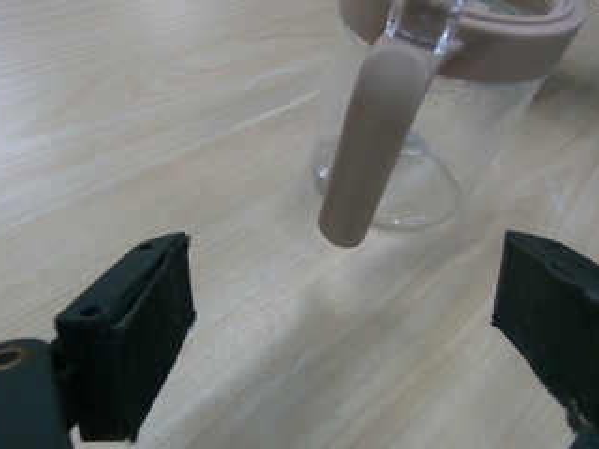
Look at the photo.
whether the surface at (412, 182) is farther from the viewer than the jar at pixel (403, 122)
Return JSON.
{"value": true}

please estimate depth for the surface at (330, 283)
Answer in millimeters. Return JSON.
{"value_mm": 161}

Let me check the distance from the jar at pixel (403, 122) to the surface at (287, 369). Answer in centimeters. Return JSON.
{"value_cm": 8.8}

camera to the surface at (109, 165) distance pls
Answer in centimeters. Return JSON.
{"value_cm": 18.7}

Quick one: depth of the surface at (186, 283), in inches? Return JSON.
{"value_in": 3.8}

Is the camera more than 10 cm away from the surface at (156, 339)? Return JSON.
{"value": false}

